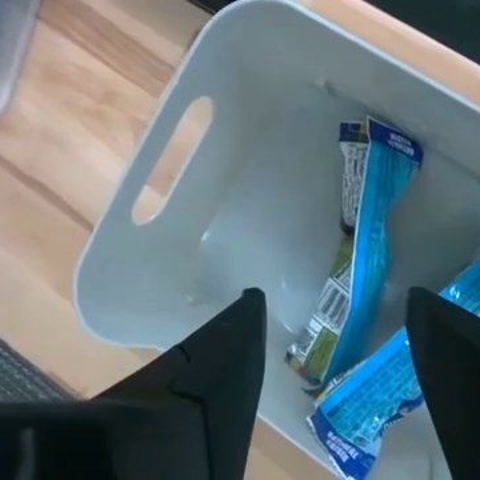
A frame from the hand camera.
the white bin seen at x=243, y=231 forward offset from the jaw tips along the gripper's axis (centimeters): 12
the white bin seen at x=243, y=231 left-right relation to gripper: left
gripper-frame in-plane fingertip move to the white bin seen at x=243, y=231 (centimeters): left: 4 / down: 2
